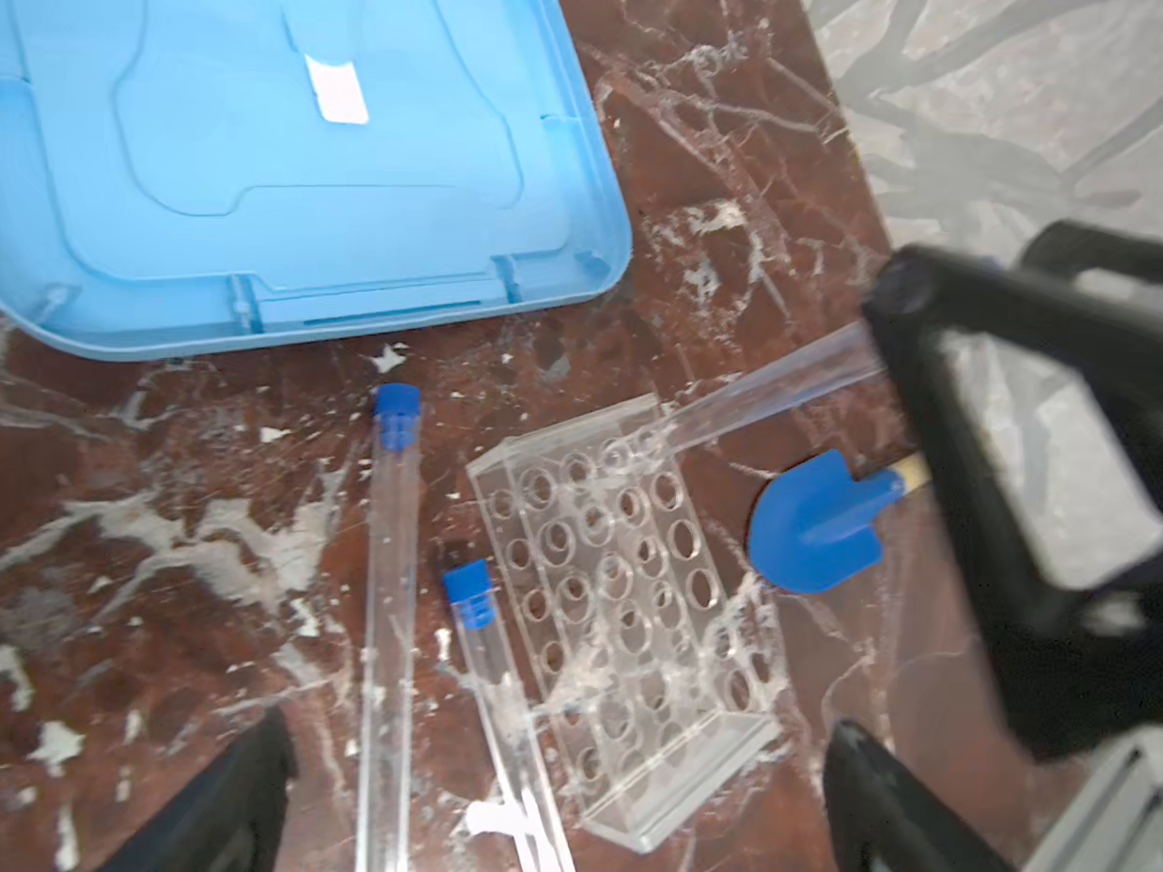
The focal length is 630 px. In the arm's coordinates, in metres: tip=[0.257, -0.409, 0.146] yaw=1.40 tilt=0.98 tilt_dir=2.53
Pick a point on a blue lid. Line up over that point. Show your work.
Blue lid: at (265, 128)
Going straight down, the gripper lands at: (317, 722)
Offset right in the picture ~ -0.046 m
Offset up in the picture ~ 0.191 m
Picture right, in the arm's axes = (cos(yaw), sin(yaw)) = (cos(1.40), sin(1.40)) = (0.170, 0.985)
Picture up, in the arm's axes = (-sin(yaw), cos(yaw)) = (-0.985, 0.170)
Move = offset right * picture right + offset up * picture up = -0.046 * (0.170, 0.985) + 0.191 * (-0.985, 0.170) = (-0.196, -0.013) m
New position = tip + move = (0.257, -0.409) + (-0.196, -0.013) = (0.061, -0.422) m
Length of the move = sqrt((-0.196)**2 + (-0.013)**2) = 0.196 m
Lined up already (within 0.02 m)? 0.196 >= 0.02, so no
